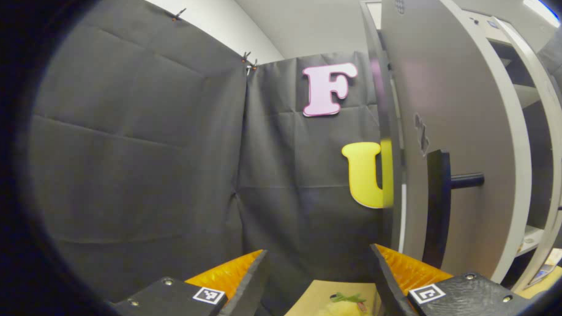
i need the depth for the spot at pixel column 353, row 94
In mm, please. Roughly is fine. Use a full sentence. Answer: The distance between the lens and the spot at pixel column 353, row 94 is 956 millimetres.
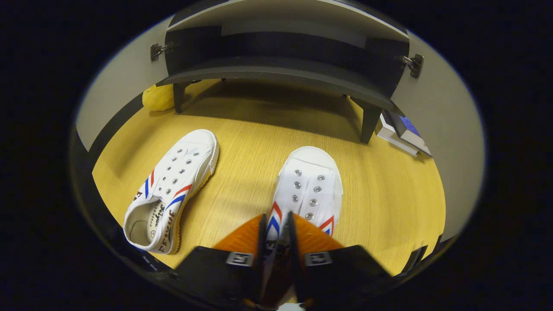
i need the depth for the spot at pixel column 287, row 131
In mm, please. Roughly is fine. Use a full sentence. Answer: The distance between the lens and the spot at pixel column 287, row 131 is 237 millimetres.
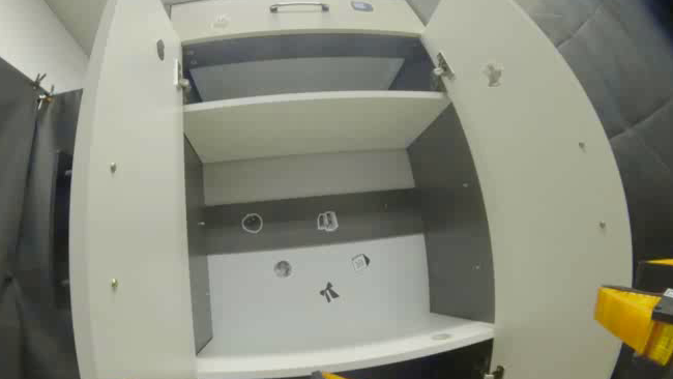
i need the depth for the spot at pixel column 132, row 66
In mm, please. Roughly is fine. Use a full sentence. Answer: The distance between the lens and the spot at pixel column 132, row 66 is 313 millimetres.
